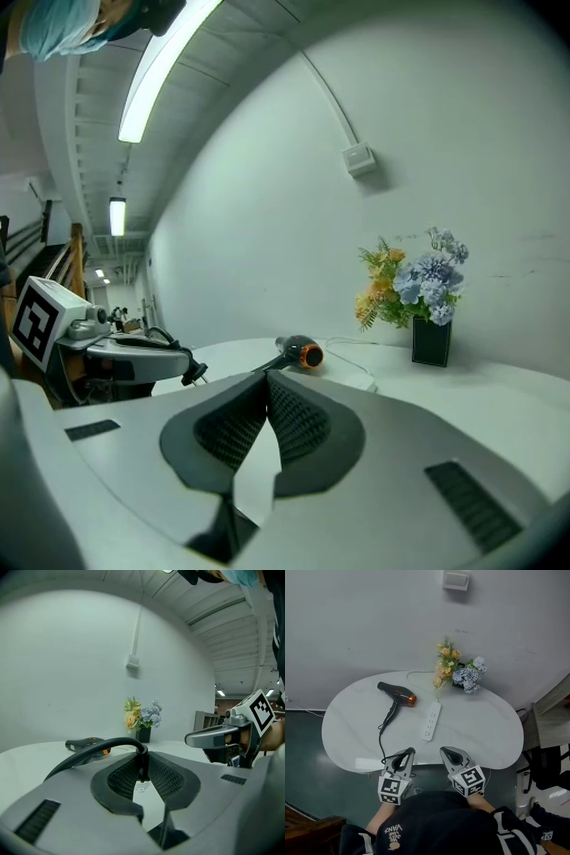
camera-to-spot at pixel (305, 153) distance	60.6 centimeters
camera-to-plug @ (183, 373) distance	14.8 centimeters
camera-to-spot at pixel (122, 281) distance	336.4 centimeters
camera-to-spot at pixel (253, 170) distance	81.3 centimeters
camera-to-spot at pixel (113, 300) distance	305.6 centimeters
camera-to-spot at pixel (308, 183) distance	62.2 centimeters
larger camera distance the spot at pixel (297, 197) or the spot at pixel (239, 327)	The spot at pixel (239, 327)
